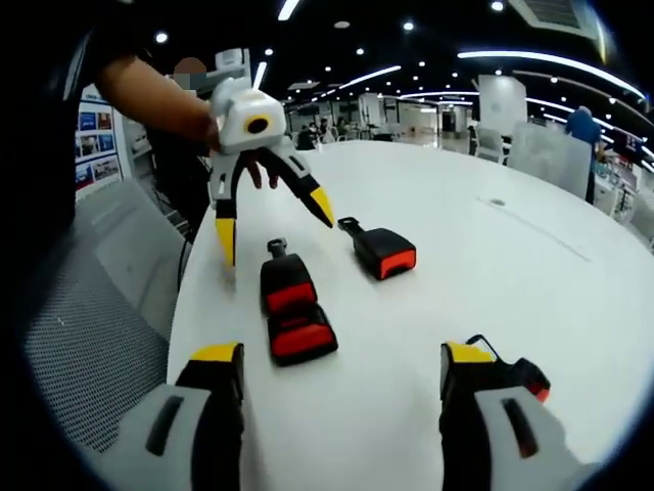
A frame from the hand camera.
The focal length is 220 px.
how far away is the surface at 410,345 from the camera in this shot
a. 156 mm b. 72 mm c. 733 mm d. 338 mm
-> a. 156 mm
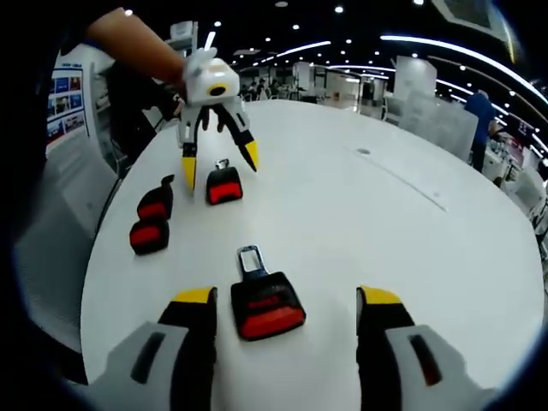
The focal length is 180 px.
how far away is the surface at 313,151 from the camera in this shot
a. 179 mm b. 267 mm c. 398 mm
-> c. 398 mm
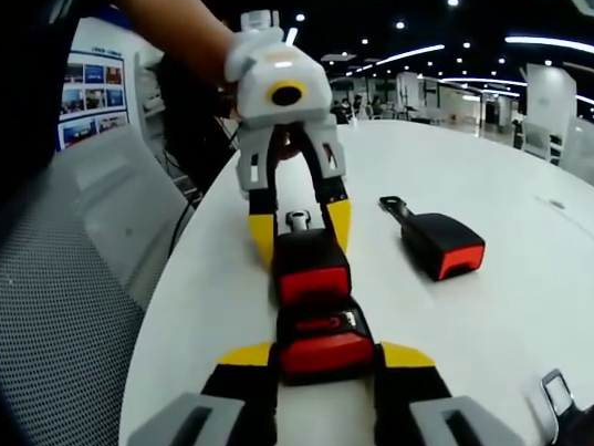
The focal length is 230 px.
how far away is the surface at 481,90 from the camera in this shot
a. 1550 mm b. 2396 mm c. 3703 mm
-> c. 3703 mm
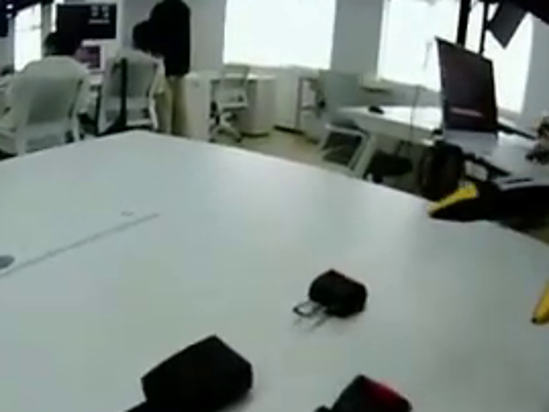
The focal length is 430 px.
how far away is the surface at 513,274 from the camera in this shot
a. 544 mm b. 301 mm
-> a. 544 mm
